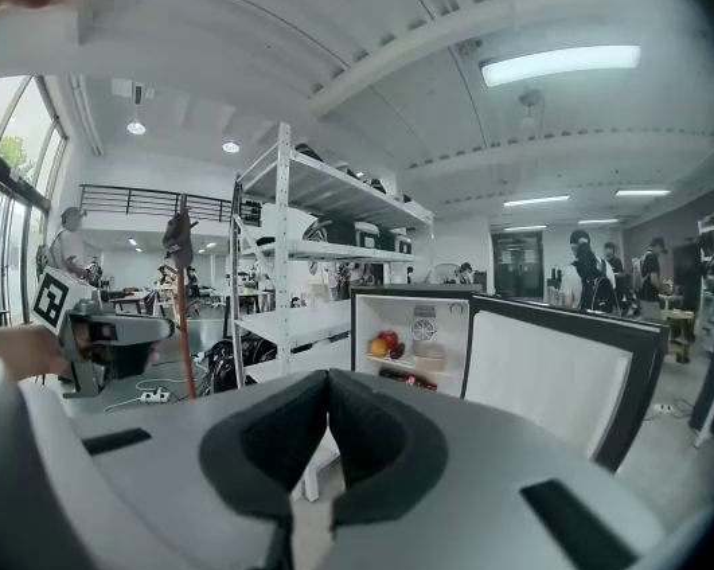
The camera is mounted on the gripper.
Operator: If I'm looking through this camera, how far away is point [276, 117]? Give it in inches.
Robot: Approximately 55.0 in.
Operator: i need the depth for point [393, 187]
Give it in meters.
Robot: 2.682 m, roughly.
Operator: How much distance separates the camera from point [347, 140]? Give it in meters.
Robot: 2.032 m or so.
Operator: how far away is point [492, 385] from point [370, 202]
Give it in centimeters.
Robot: It's about 140.3 cm.
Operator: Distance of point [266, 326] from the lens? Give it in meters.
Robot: Somewhere near 1.002 m.
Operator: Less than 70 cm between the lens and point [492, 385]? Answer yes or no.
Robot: Yes
